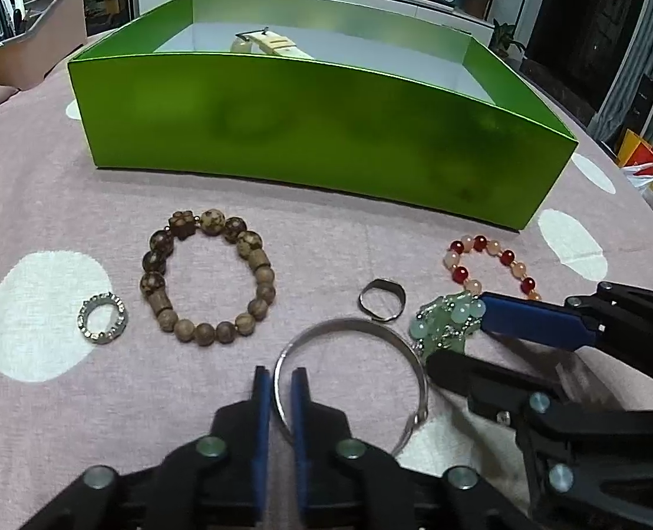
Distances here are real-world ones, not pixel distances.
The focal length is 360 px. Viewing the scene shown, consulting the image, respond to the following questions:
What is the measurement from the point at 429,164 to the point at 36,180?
23.5 cm

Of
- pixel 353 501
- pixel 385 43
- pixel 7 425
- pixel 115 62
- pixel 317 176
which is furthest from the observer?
pixel 385 43

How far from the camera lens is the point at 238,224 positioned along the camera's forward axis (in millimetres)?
162

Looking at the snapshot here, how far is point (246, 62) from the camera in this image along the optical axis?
13.9cm

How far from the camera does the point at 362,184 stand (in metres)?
0.19

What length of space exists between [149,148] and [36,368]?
0.422 ft

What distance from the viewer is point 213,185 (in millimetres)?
187

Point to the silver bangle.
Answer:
(352,378)

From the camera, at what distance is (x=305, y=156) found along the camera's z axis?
0.594 ft

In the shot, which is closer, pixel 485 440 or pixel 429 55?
pixel 485 440

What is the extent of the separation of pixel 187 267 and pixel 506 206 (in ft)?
0.59

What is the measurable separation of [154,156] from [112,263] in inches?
2.73

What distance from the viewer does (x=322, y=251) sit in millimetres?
171

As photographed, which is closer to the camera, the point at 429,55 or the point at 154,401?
the point at 154,401

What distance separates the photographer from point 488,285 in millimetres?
179

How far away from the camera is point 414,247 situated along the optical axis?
0.604ft

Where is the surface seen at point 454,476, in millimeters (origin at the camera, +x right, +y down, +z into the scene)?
(30, 46, 68)

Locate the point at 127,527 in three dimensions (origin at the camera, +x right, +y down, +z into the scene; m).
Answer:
(-0.042, 0.058, 0.054)
